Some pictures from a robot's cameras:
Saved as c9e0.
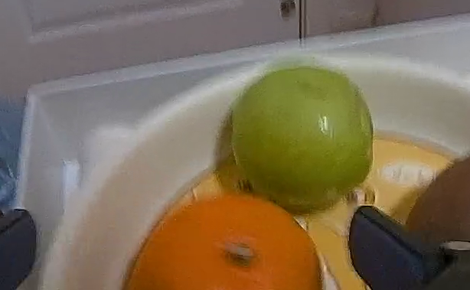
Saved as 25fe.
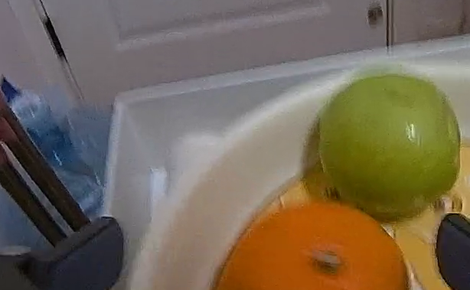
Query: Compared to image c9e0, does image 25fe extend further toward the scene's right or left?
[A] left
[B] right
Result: A
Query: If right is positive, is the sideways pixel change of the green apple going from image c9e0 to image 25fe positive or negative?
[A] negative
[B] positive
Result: B
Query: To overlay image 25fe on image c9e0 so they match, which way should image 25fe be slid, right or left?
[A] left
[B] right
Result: A
